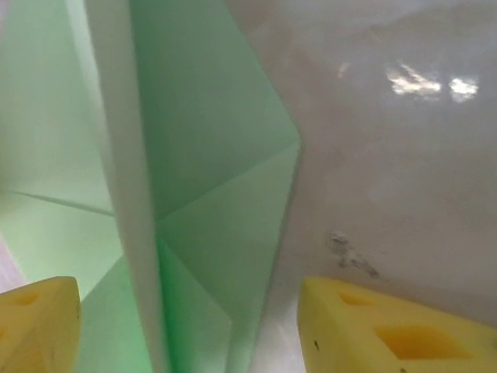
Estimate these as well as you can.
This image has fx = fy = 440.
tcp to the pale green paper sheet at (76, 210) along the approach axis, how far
Around 4.3 centimetres forward.
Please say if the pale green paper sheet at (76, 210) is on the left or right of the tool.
Left!
